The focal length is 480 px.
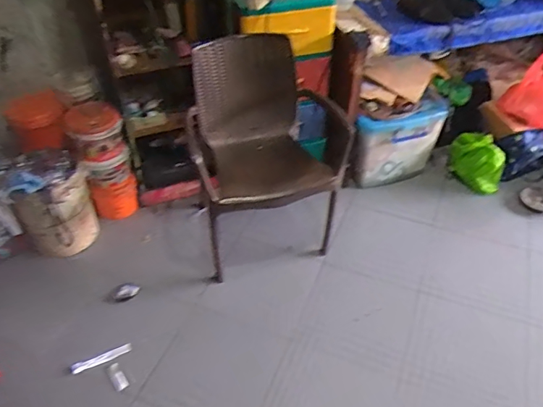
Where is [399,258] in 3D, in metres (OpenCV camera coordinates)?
(0.563, 0.241, 2.106)

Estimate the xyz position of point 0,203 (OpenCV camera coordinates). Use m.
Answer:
(-0.973, -0.001, 1.716)

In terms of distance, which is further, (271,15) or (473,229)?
(473,229)

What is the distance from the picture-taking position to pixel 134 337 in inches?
67.11

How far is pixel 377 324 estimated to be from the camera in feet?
5.793

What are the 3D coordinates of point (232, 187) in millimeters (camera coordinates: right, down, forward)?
(-164, -66, 2030)

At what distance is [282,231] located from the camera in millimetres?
2016

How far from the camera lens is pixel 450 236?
2.179 m

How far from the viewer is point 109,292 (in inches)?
72.26

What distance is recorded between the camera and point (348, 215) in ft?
7.250

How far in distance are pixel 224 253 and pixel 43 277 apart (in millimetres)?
693

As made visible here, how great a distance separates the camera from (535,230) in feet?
7.058

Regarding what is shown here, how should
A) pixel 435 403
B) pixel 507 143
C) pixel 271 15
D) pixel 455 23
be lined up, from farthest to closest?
pixel 507 143, pixel 455 23, pixel 271 15, pixel 435 403

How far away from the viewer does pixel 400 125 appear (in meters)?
2.113

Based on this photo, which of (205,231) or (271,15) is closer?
(271,15)

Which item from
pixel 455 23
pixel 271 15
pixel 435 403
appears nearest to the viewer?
pixel 435 403

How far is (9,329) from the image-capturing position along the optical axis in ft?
5.295

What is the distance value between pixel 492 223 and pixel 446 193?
248mm

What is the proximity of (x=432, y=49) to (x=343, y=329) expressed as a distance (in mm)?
1222

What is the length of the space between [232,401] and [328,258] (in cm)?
70.2

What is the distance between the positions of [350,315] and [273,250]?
16.67 inches

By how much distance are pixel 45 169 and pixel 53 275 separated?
1.313 ft

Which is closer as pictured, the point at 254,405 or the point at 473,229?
the point at 254,405
